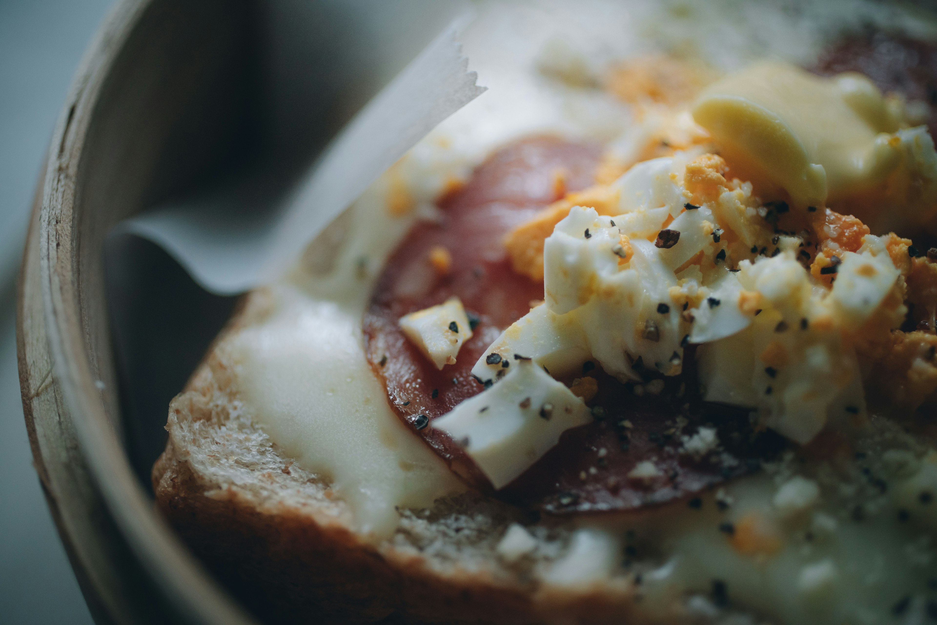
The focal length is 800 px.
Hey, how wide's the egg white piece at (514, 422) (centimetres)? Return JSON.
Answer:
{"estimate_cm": 1.3}
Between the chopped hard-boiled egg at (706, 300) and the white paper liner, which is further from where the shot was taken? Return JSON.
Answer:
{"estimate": "white paper liner"}
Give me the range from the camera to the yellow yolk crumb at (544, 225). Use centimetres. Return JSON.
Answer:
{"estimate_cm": 10.2}
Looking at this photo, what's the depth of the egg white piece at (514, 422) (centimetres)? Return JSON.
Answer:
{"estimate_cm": 8.4}
